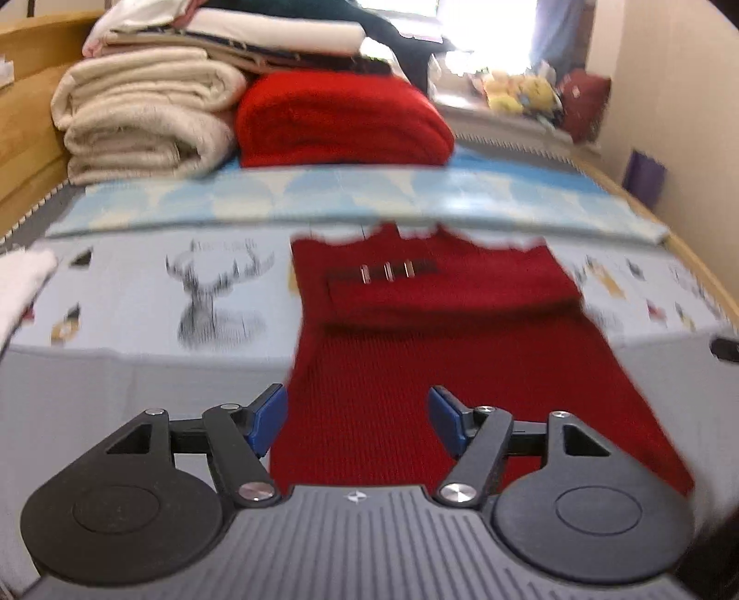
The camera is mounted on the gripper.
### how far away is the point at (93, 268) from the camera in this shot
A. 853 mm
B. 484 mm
B. 484 mm

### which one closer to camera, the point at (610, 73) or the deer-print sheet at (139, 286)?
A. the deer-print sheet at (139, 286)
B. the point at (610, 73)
A. the deer-print sheet at (139, 286)

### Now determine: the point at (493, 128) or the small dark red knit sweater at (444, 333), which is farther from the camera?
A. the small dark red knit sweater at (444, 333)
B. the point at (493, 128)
B. the point at (493, 128)

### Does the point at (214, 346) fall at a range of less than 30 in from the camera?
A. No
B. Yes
B. Yes

